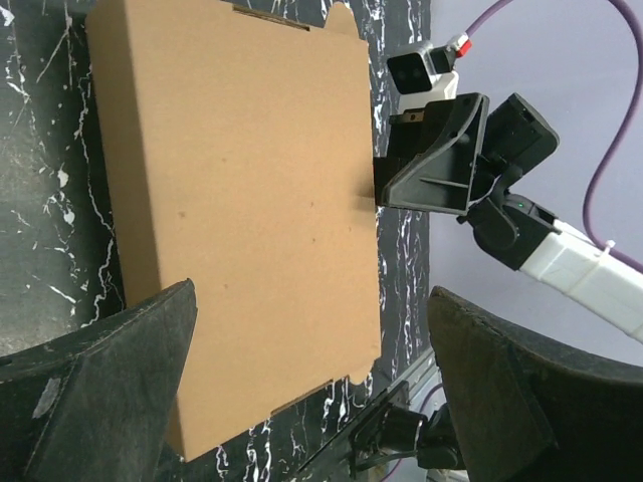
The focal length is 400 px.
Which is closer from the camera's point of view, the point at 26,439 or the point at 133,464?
the point at 26,439

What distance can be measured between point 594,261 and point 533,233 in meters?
0.061

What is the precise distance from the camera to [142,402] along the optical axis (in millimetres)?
103

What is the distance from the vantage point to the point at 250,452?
14.25 inches

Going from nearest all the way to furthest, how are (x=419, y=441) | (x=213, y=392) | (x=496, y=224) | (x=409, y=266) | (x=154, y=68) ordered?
(x=154, y=68)
(x=213, y=392)
(x=496, y=224)
(x=419, y=441)
(x=409, y=266)

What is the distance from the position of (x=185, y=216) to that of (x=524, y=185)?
2.267ft

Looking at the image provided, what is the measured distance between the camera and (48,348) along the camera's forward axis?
84 mm

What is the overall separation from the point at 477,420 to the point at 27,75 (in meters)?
0.257

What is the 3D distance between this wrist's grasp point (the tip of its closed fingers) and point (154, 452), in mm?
71

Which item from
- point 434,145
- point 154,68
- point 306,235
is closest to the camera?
point 154,68

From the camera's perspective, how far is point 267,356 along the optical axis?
26.8 centimetres

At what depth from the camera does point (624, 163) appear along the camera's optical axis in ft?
2.130

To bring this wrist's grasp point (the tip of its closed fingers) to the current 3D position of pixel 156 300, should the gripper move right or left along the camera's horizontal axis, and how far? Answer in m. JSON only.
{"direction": "left", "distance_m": 0.047}

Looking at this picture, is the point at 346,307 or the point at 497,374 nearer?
the point at 497,374

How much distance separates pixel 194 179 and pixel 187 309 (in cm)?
10.9

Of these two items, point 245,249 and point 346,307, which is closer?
point 245,249

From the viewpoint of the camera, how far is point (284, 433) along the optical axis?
1.328 feet

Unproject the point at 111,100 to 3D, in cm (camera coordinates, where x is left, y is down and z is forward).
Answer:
(11.4, -8.0, 21.8)

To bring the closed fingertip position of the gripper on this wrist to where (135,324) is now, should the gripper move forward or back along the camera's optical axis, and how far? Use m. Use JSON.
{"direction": "back", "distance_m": 0.049}

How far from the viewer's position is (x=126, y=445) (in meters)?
0.095

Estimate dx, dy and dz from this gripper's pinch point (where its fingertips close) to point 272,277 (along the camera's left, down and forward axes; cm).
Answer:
(2.7, 0.5, 12.4)

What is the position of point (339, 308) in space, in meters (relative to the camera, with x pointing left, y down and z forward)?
(-0.020, 0.052, 0.316)

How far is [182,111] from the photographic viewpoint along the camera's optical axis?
21.7 centimetres

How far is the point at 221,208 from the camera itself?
241 mm

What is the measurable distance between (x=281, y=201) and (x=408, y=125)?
177 millimetres

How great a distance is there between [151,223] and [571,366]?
8.02 inches

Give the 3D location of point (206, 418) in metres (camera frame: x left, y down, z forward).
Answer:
(0.066, 0.106, 0.238)
